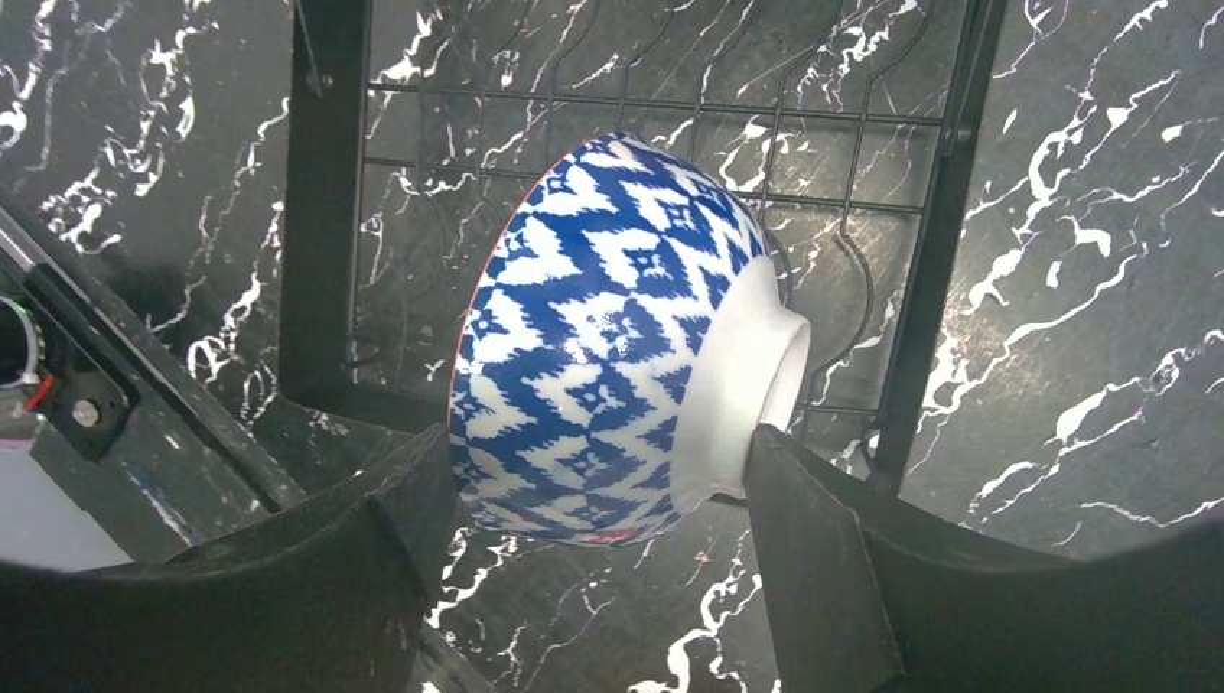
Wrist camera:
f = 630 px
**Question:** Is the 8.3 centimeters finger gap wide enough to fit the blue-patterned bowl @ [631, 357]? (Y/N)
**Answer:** Y.

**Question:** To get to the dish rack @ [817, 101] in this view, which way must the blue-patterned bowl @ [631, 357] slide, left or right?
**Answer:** Right.

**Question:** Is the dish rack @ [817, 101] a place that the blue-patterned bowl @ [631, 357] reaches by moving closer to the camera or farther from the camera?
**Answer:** Farther.

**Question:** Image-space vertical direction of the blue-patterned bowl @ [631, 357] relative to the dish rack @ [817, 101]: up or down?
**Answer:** Down.

